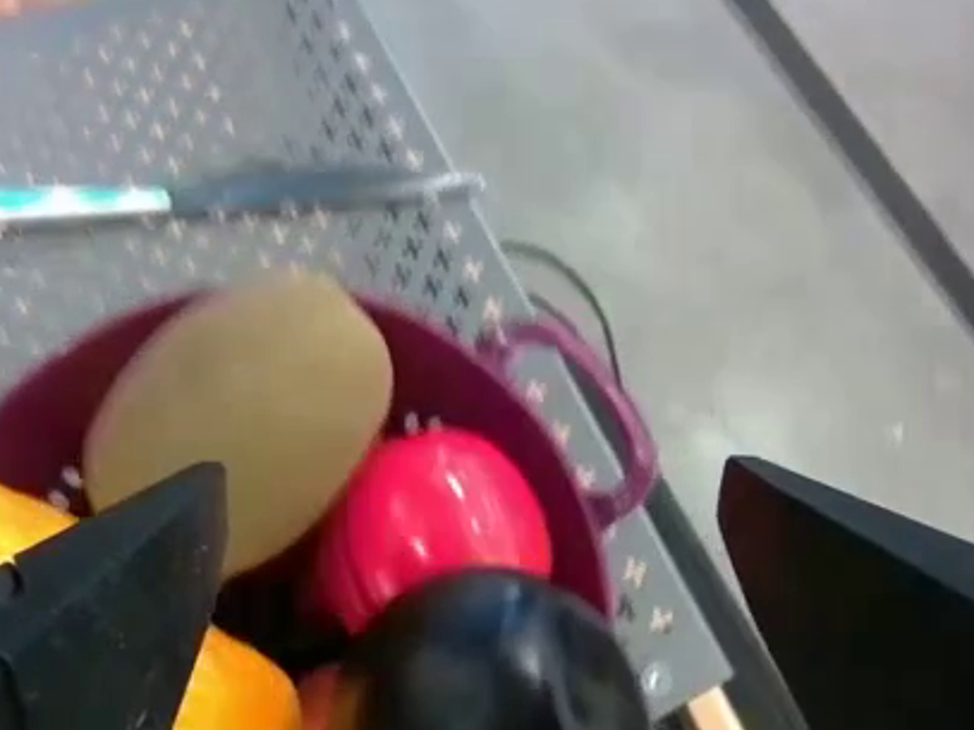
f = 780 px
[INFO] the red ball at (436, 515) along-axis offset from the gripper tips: 4.5 centimeters.
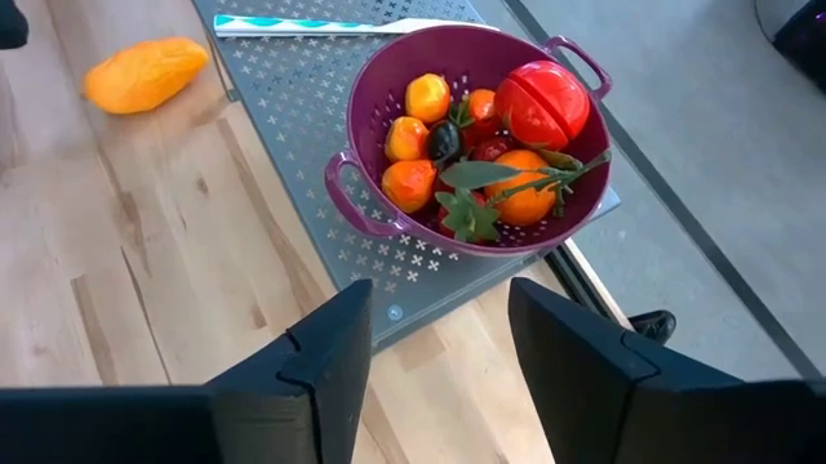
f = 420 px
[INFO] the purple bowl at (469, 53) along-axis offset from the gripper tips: 20.0 centimeters.
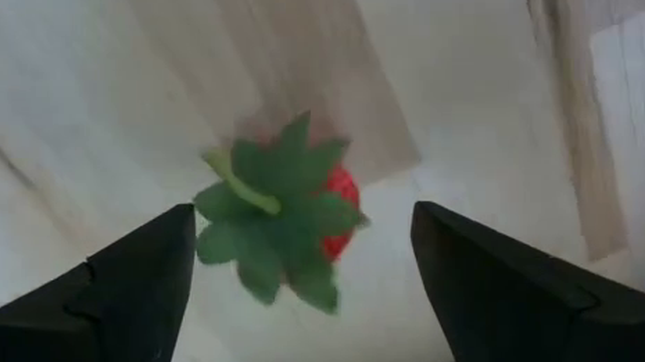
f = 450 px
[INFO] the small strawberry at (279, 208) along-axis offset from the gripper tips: 1.0 centimeters.
